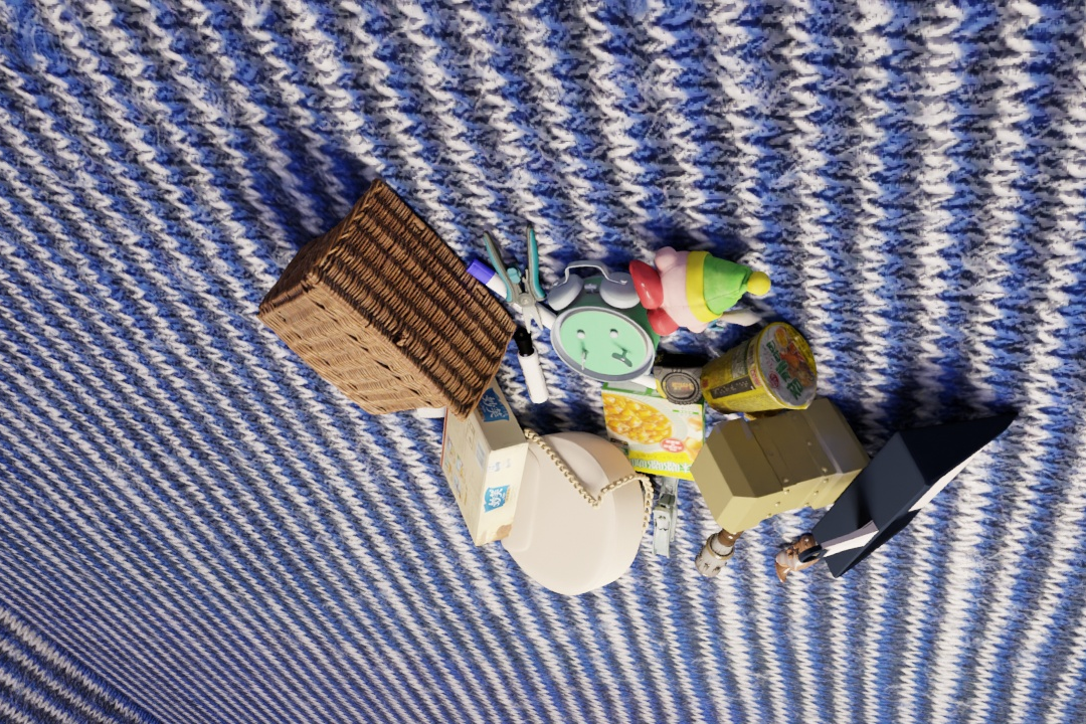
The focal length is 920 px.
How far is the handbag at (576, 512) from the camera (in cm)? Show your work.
Endpoints: (576, 432), (576, 595)
True size ≈ 22.0 cm
Size in the image = 595 − 432 = 163 px
Distance = focal length × true size ÷ size in the image = 920 × 22.0 ÷ 163 = 124.2 cm
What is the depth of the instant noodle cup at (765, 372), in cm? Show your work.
Endpoints: (700, 374), (817, 374)
True size ≈ 13.3 cm
Size in the image = 817 − 700 = 117 px
Distance = focal length × true size ÷ size in the image = 920 × 13.3 ÷ 117 = 104.6 cm
